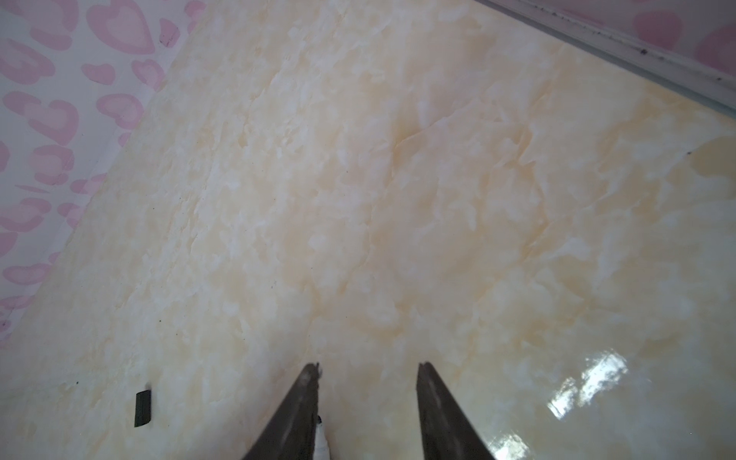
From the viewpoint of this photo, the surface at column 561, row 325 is 16.6 centimetres away.
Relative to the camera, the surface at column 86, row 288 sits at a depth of 42.8 centimetres.
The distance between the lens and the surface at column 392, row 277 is 21.6 centimetres.
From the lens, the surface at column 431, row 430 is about 7.5 centimetres away.
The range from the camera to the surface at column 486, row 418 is 17.5 centimetres.
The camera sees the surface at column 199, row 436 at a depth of 27.8 centimetres.
